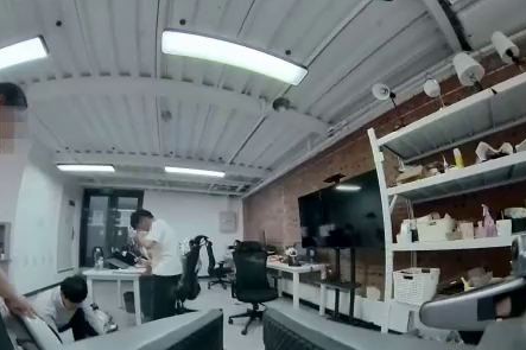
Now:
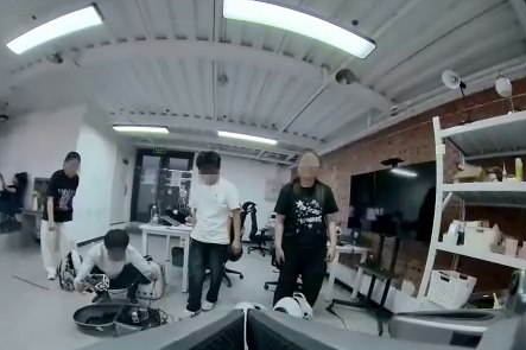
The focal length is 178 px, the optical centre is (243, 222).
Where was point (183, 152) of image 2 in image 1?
[132, 191]
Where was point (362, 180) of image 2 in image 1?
[311, 201]
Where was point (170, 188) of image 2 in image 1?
[120, 228]
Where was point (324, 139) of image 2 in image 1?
[270, 167]
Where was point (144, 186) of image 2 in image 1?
[92, 229]
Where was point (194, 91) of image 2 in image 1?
[139, 128]
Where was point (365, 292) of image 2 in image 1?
[332, 307]
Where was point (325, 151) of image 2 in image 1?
[272, 178]
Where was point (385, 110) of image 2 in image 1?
[322, 133]
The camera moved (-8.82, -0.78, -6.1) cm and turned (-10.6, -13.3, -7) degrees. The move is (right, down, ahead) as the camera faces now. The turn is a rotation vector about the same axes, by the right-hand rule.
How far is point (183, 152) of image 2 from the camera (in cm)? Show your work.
In image 1: (132, 191)
Lens distortion: too large to triangulate
Depth ≈ 461.4 cm
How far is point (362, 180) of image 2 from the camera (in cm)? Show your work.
In image 1: (311, 201)
Lens distortion: too large to triangulate
Depth ≈ 195.0 cm
